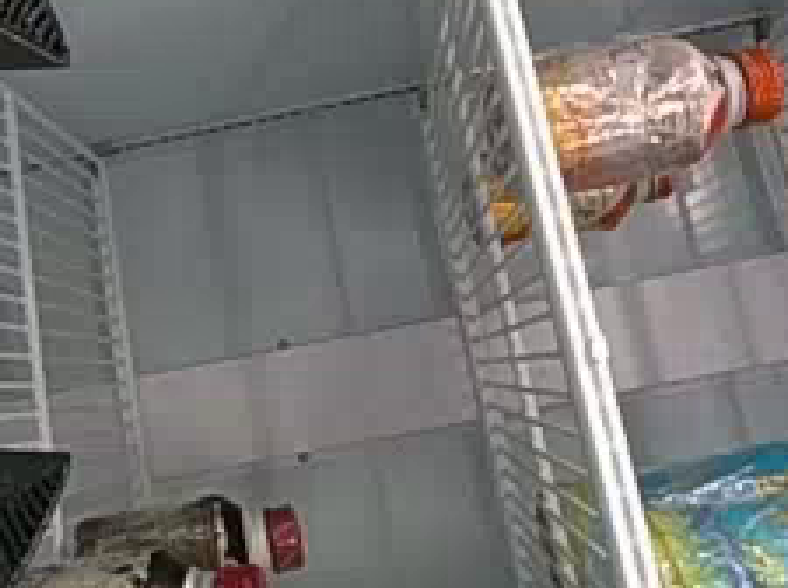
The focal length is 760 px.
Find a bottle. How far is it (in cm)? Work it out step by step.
Location: (646, 99)
Opposite edges: (655, 41), (674, 169)
Size in pixels = sqrt((674 - 655)^2 + (169 - 41)^2) = 129 px
Actual size: about 5.9 cm
Distance = focal length * actual size / size in pixels = 760 * 5.9 / 129 = 34.8 cm
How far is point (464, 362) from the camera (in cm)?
60.9
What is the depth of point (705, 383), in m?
0.609
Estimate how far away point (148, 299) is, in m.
0.652
